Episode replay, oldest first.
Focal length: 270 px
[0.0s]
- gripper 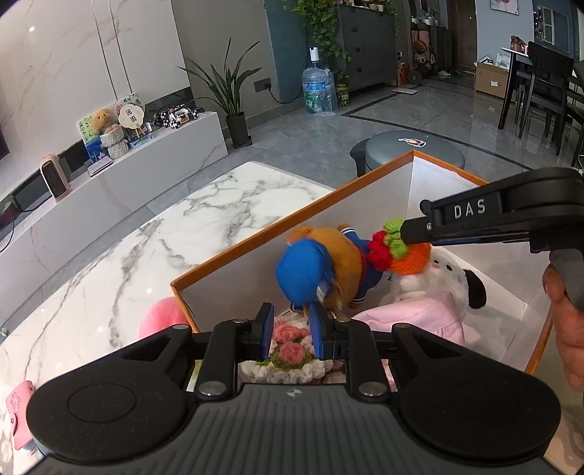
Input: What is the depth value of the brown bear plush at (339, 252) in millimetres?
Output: ~213 mm
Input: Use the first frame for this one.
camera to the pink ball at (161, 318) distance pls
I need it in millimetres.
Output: ~228 mm
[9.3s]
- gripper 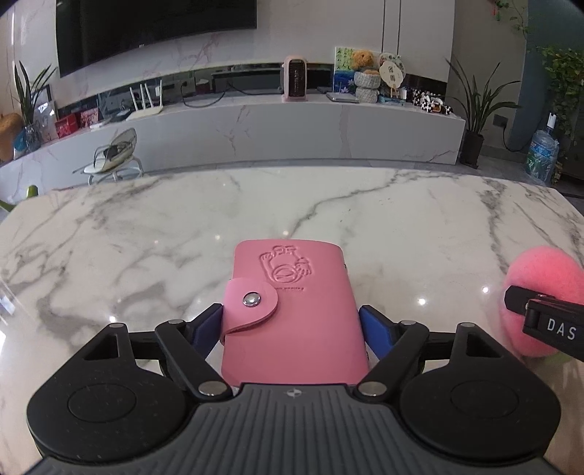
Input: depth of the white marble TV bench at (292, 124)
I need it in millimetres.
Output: ~1251 mm
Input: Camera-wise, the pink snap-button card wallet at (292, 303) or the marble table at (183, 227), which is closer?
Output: the pink snap-button card wallet
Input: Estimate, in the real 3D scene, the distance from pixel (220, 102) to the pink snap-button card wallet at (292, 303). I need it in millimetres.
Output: ~1349 mm
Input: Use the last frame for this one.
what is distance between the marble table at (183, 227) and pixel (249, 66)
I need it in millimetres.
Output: ~1400 mm
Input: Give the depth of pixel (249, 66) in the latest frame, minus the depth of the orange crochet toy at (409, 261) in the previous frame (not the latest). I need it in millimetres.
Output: 1057 mm
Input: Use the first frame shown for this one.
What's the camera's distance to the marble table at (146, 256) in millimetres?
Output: ~400 mm
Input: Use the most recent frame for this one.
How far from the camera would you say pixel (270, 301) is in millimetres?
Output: ~133 mm
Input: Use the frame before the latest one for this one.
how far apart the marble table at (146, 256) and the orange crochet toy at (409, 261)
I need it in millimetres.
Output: ~385 mm
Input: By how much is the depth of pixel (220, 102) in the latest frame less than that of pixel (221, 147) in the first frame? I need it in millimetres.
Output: 411 mm
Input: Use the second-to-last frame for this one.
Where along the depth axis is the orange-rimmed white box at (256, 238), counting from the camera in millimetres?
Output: ~210 mm
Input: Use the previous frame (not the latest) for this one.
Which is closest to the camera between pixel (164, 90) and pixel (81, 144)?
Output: pixel (81, 144)
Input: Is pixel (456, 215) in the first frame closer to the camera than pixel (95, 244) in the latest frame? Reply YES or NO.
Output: YES
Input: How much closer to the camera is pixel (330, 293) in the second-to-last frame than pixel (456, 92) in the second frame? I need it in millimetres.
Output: 1189 mm
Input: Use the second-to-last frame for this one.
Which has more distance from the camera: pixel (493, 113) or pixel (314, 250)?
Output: pixel (493, 113)
